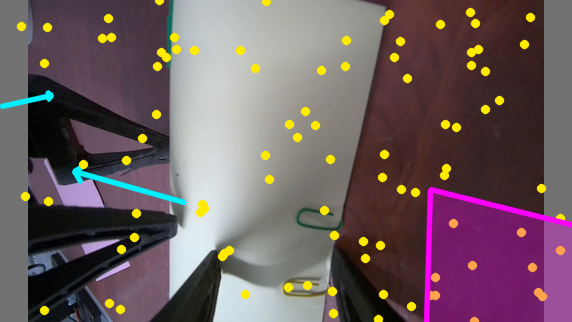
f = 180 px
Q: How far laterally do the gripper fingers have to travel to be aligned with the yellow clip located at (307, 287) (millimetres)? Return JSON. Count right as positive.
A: {"right_mm": 17}
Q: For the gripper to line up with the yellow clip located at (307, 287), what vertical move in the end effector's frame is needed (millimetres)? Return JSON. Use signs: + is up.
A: {"up_mm": -21}
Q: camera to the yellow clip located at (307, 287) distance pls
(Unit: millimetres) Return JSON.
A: {"value_mm": 104}
